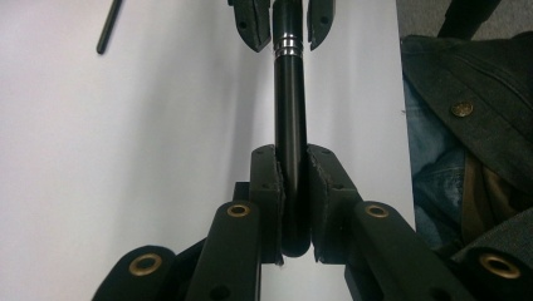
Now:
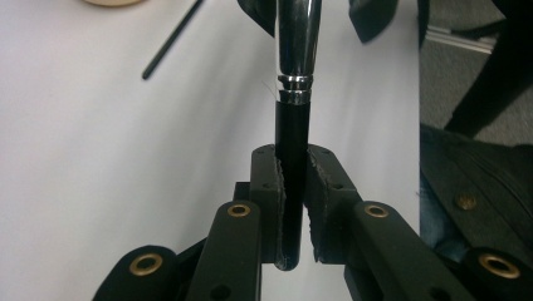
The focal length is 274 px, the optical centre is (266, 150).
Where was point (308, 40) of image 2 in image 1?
out of view
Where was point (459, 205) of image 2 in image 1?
[456, 113]
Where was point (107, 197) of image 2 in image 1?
[97, 183]
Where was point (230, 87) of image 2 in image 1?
[191, 42]
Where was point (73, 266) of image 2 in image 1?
[85, 252]
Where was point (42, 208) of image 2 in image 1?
[39, 207]
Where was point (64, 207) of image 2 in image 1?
[60, 201]
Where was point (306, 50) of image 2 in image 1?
moved
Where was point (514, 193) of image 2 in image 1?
[513, 89]
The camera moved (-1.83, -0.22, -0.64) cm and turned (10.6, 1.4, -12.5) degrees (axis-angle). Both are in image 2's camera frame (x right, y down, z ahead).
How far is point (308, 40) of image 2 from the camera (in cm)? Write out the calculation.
Same point in image 1: out of view, so can't triangulate
Depth ≈ 8.1 cm
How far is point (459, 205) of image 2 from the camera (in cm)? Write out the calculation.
Same point in image 1: (456, 113)
Lens distortion: small
Corrected for the turn = (456, 113) rotated by (-10.6, -1.4, 12.5) degrees = (445, 205)
Shift in x = 445 - 459 = -14 px
Pixels from centre = 445 - 266 = 179 px
Depth = (focal length * move right - pixels from centre * move ahead) / shift = (274 * (-1.83) - 179 * (-0.64)) / (-14) = (-501.42 - (-114.56)) / (-14) = -386.86 / (-14) = 27.6 cm
